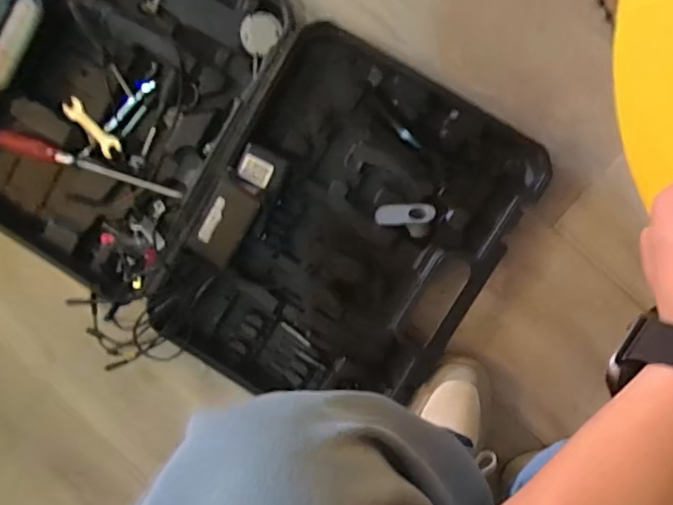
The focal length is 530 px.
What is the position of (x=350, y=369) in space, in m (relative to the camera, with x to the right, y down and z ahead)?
(0.017, 0.140, 0.639)

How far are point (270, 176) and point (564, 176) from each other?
34.3 cm

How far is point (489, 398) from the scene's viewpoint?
0.614 meters

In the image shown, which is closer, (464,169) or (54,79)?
(464,169)

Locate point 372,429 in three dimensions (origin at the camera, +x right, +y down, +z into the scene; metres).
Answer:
(0.017, 0.083, 0.249)

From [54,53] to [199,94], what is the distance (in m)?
0.189

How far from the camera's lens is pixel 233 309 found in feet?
2.181

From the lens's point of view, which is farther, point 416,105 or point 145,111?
point 145,111

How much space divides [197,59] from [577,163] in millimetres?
466

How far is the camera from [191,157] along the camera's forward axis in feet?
2.191

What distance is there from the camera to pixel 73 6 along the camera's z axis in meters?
0.662

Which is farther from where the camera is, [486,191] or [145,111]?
[145,111]

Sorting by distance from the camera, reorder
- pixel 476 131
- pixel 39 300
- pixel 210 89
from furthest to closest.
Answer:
pixel 39 300
pixel 210 89
pixel 476 131

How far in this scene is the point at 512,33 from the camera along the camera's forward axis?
0.587 metres

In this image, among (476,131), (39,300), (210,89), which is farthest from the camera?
(39,300)

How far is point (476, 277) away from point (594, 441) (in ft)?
1.310

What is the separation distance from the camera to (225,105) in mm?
654

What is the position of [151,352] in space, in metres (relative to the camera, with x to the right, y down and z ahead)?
(-0.217, 0.118, 0.650)

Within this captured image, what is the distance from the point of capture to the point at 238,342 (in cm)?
66.8

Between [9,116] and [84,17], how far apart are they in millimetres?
152

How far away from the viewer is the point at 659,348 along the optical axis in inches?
8.55

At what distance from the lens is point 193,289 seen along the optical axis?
656 millimetres

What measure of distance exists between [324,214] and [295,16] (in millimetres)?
238
